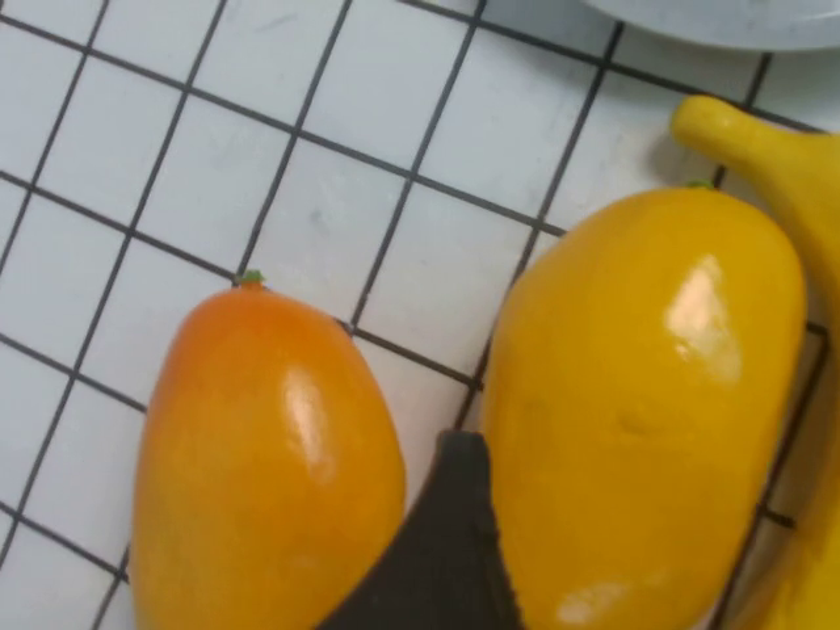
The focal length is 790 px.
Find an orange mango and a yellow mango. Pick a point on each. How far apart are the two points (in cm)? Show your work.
Orange mango: pixel (264, 460), depth ≈ 17.5 cm
Yellow mango: pixel (643, 395), depth ≈ 15.0 cm
Difference in the image plane ≈ 7.8 cm
Depth difference = 17.5 − 15.0 = 2.5 cm
Straight-line distance = √(difference in the image plane² + depth difference²) = √(7.8² + 2.5²) = 8.2 cm
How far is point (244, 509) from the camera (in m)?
0.175
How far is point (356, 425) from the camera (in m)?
0.183
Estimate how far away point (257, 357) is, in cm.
18.3
